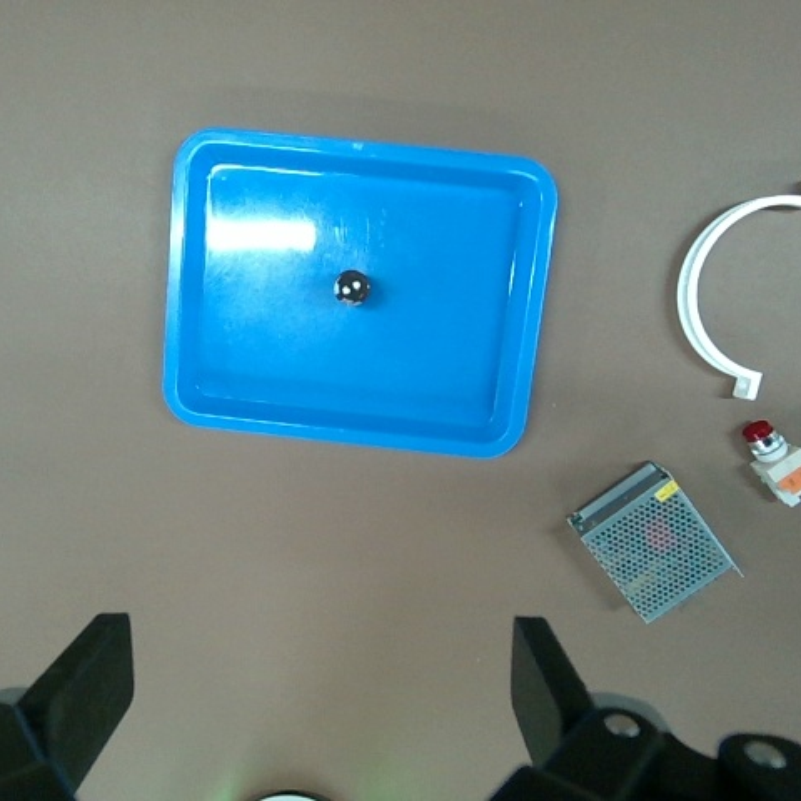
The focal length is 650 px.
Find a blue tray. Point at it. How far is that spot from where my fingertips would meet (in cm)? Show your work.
Where the fingertips would meet: at (321, 652), depth ≈ 16.4 cm
Blue tray: at (426, 366), depth ≈ 60.9 cm
Forward = object depth − fingertip depth = 60.9 − 16.4 = 44.5 cm
Right of the fingertips ≈ 7.0 cm
Down from the fingertips ≈ -10.1 cm
Total distance = √(forward² + right² + down²) = √(44.5² + 7.0² + (-10.1)²) = 46.2 cm
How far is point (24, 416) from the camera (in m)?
0.634
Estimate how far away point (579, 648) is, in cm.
65.4
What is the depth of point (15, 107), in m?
0.583
